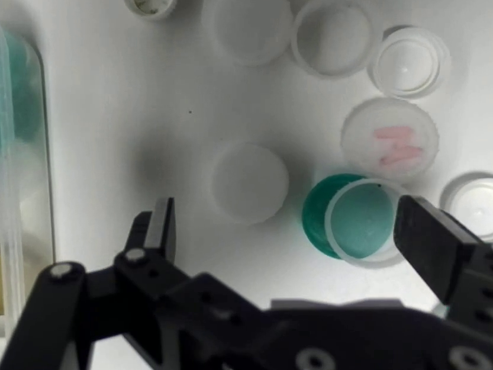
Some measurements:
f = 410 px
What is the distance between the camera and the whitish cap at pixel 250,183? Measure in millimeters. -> Approximately 196 mm.
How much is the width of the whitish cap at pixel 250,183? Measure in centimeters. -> Approximately 3.9 cm.
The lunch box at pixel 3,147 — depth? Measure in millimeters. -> Approximately 176 mm.
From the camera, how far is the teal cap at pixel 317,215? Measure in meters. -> Approximately 0.191 m.
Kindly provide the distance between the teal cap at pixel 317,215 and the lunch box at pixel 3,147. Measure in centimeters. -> Approximately 14.5 cm.
